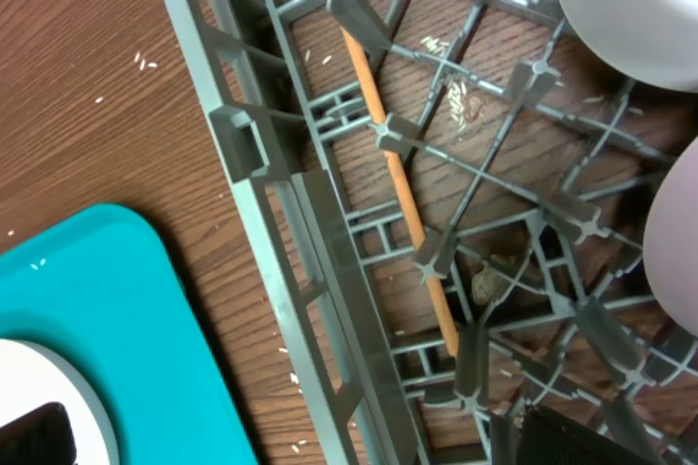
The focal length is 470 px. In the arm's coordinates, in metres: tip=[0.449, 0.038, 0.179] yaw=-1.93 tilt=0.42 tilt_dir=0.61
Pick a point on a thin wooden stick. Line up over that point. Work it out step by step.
Thin wooden stick: pixel (358, 55)
Spot straight below the gripper: (409, 261)
Error right in the picture ≈ -0.026 m
Error up in the picture ≈ 0.107 m
Picture right, in the arm's axes = (cos(yaw), sin(yaw)) = (cos(-1.93), sin(-1.93)) = (-0.352, -0.936)
Picture up, in the arm's axes = (-sin(yaw), cos(yaw)) = (0.936, -0.352)
Move = error right × picture right + error up × picture up = -0.026 × (-0.352, -0.936) + 0.107 × (0.936, -0.352) = (0.109, -0.013) m
New position = tip + move = (0.449, 0.038) + (0.109, -0.013) = (0.558, 0.025) m
Distance to move = √(0.109² + (-0.013)²) = 0.110 m
Lined up before moving (within 0.02 m)? 0.110 ≥ 0.02, so no
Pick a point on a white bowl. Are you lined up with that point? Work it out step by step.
White bowl: pixel (681, 44)
Spot straight below the gripper: (409, 261)
Error right in the picture ≈ 0.089 m
Error up in the picture ≈ 0.091 m
Picture right, in the arm's axes = (cos(yaw), sin(yaw)) = (cos(-1.93), sin(-1.93)) = (-0.352, -0.936)
Picture up, in the arm's axes = (-sin(yaw), cos(yaw)) = (0.936, -0.352)
Move = error right × picture right + error up × picture up = 0.089 × (-0.352, -0.936) + 0.091 × (0.936, -0.352) = (0.054, -0.115) m
New position = tip + move = (0.449, 0.038) + (0.054, -0.115) = (0.503, -0.077) m
Distance to move = √(0.054² + (-0.115)²) = 0.127 m
Lined up (within 0.02 m)? 0.127 ≥ 0.02, so no
